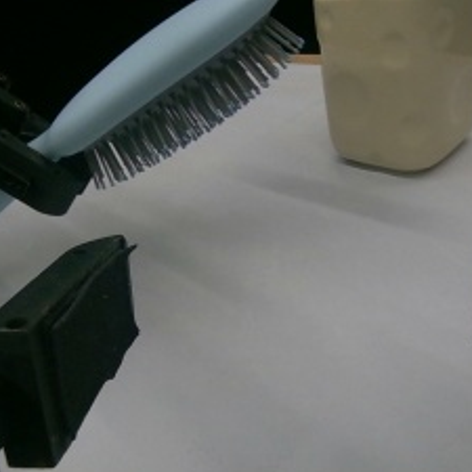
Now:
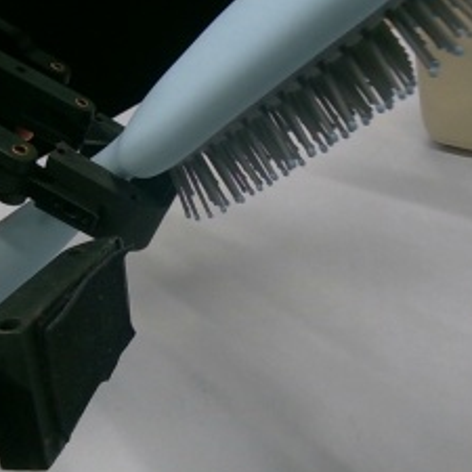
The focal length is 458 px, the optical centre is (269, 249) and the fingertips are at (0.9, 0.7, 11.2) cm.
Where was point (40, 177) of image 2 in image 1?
out of view
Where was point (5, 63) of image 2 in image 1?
out of view
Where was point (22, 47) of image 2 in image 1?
out of view
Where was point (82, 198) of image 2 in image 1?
[18, 170]
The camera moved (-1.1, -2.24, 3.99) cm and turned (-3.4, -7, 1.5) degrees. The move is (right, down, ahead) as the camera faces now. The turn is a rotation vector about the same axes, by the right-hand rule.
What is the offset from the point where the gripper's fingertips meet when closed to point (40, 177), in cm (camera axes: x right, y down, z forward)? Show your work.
Match in image 1: out of view, so can't triangulate
Depth by eye ≈ 14.1 cm
Right of the camera = (x − centre x) × depth / focal length = (40 − 269) × 14.1 / 458 = -7.0 cm
Down from the camera = (y − centre y) × depth / focal length = (177 − 249) × 14.1 / 458 = -2.2 cm
From the fingertips = (right, down, depth) − fingertips = (-7.0, -2.2, 14.1) − (0.9, 0.7, 11.2) = (-7.9, -2.9, 2.9) cm
Would closing now pinch that exact spot? no
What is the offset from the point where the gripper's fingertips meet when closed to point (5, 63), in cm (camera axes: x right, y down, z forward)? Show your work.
Match in image 1: out of view, so can't triangulate
Depth by eye ≈ 16.2 cm
Right of the camera ≈ -9.5 cm
Down from the camera ≈ -6.6 cm
From the fingertips = (right, down, depth) − fingertips = (-9.5, -6.6, 16.2) − (0.9, 0.7, 11.2) = (-10.4, -7.3, 5.0) cm
Would closing now pinch that exact spot? no
